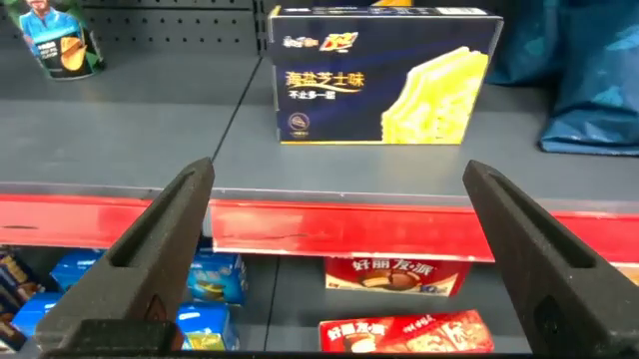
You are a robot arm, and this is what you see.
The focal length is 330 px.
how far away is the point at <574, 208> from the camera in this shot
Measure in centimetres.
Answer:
Looks like 24.1 centimetres.
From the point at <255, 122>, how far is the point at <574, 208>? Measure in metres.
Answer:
Close to 0.274 metres.
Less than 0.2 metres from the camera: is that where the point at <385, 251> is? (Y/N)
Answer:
N
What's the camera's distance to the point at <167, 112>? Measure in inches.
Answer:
I'd say 13.1 inches.
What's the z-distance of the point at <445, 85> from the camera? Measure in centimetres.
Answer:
Roughly 25.4 centimetres from the viewpoint.
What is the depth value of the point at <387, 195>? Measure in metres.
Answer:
Somewhere near 0.242 metres.
